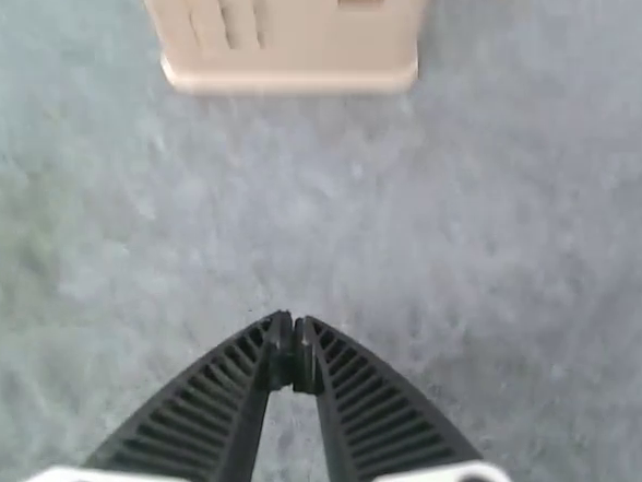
- Is the point at [210, 4] more than 10 centimetres from where the picture was taken?
- Yes
- distance camera the point at [466, 21]
Roughly is fine.
- Approx. 30 centimetres
- How far away from the viewer does the point at [384, 83] sit? Roughly is fine.
- Approx. 27 centimetres
- Seen from the camera, which is farther off, the point at [52, 24] or the point at [0, 191]?
- The point at [52, 24]
- How far does the point at [371, 275] lie from the point of view of this shot? Roughly is fine.
- Approx. 23 centimetres
- Does the point at [531, 467] sit beyond the 30 centimetres mark from the camera?
- No
- How far from the point at [384, 83] is the point at [210, 4]? Roughly is fine.
- Approx. 10 centimetres
